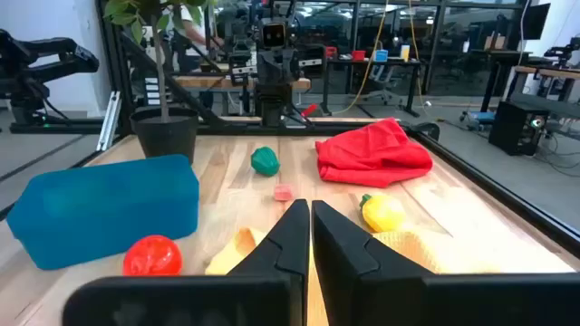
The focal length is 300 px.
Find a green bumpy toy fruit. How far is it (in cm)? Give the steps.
Pixel: (265, 161)
Endpoints: (257, 148), (271, 176)
Size in the image = sqrt((271 - 257)^2 + (176 - 148)^2) = 31 px
True size ≈ 5.5 cm
Depth = focal length * true size / size in the image = 300 * 5.5 / 31 = 53.2 cm
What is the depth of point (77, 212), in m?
0.300
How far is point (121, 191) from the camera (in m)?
0.404
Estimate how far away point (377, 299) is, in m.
0.053
